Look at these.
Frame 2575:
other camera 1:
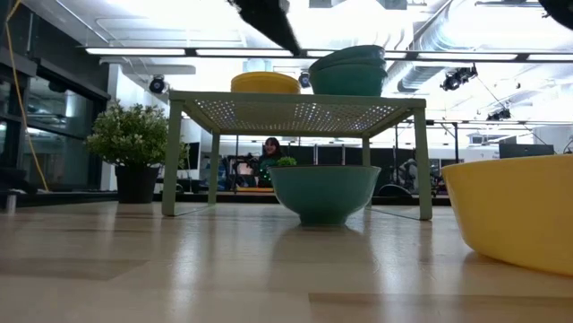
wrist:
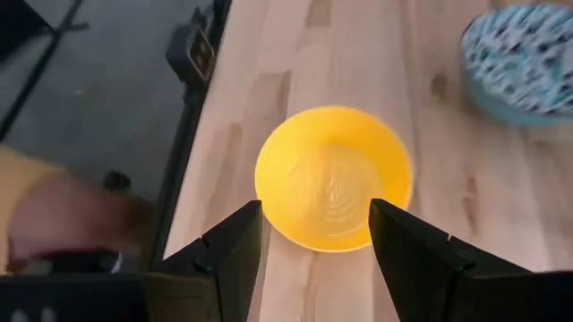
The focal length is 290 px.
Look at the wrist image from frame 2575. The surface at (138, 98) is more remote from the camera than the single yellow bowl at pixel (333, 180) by 1156 mm.
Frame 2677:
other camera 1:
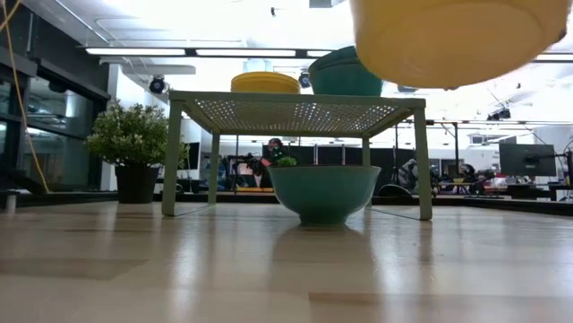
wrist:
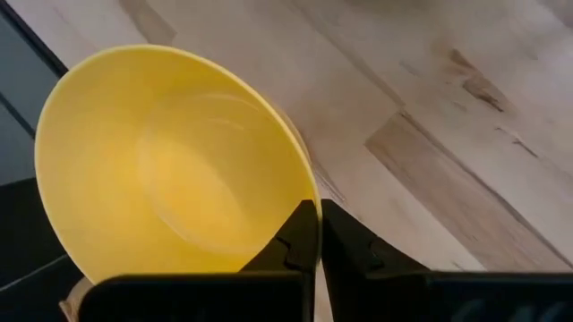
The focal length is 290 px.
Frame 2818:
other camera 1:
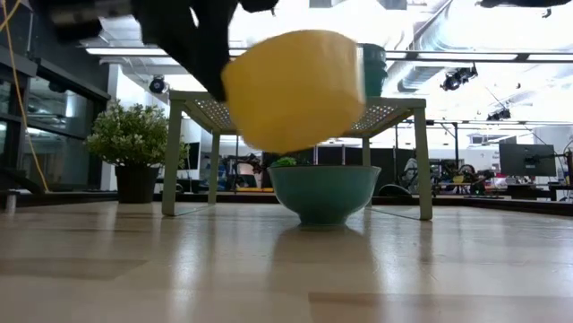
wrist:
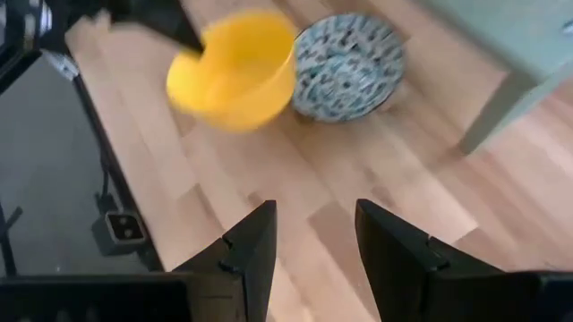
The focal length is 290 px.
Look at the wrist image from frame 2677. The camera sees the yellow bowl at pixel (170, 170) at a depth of 154 mm.
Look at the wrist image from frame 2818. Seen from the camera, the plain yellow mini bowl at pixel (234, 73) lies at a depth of 297 mm.
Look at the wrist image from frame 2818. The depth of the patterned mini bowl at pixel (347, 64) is 329 mm.
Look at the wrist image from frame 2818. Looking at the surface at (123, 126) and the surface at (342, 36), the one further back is the surface at (123, 126).
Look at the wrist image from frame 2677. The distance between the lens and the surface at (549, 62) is 171 mm.
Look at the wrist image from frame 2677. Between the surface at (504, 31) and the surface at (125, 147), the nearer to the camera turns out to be the surface at (125, 147).
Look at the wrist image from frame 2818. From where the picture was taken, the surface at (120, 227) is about 346 mm away.
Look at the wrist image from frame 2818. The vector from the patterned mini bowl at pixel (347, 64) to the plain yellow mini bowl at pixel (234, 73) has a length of 127 mm.
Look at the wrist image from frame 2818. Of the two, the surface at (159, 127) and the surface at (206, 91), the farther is the surface at (159, 127).
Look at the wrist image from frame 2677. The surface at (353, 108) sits 223 mm from the camera.
